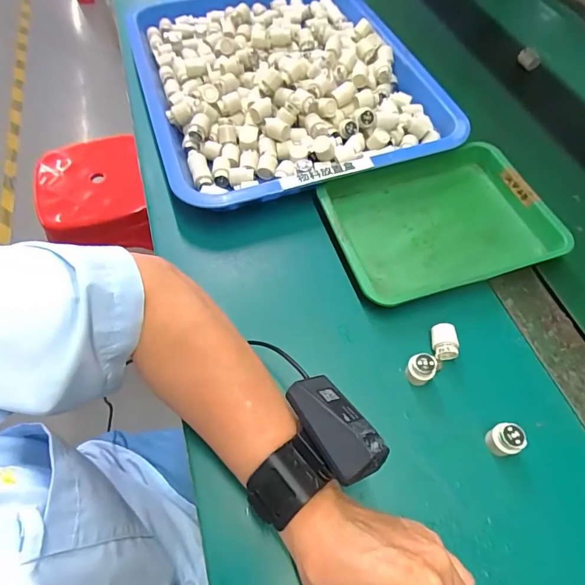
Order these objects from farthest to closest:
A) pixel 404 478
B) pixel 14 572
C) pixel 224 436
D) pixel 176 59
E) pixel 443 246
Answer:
1. pixel 176 59
2. pixel 443 246
3. pixel 404 478
4. pixel 224 436
5. pixel 14 572

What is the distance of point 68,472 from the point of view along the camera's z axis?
24.3cm

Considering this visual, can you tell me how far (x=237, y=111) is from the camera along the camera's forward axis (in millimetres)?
480

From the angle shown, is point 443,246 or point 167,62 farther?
point 167,62

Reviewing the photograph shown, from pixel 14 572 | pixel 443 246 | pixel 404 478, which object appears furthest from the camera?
pixel 443 246

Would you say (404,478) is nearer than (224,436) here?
No

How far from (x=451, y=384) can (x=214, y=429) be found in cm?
19.8

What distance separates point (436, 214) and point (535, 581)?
31.9 centimetres

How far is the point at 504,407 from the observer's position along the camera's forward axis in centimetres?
33.1

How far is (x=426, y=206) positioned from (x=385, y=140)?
0.296ft

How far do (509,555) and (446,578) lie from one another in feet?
0.338

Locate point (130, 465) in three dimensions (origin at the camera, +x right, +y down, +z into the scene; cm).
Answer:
(-18.1, 19.3, 45.0)

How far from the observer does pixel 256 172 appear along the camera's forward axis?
1.476 ft

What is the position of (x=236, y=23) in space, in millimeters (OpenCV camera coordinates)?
(-85, -406, 608)

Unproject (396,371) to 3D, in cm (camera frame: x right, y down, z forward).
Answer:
(8.9, 6.7, 34.4)

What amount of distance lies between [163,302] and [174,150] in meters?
0.244

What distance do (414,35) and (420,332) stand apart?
797mm

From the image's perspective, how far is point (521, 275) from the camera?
394 mm

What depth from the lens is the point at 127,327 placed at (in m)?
0.278

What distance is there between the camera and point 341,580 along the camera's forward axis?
0.704 ft

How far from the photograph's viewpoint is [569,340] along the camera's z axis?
361mm

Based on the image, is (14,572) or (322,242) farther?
(322,242)

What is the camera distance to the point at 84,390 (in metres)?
0.265
